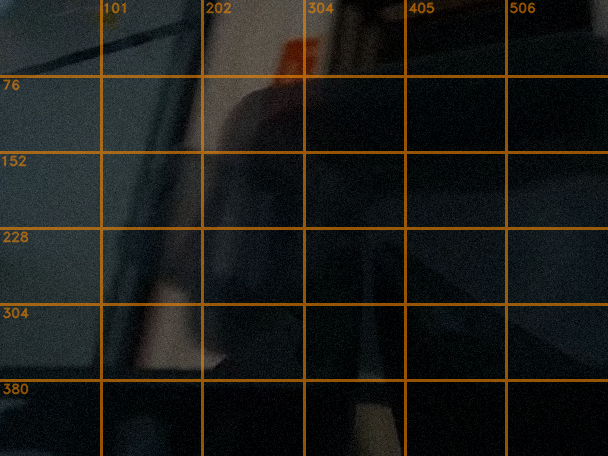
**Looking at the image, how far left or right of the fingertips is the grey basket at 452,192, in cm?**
Right: 7.0 cm

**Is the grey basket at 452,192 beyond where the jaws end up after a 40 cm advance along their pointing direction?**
No

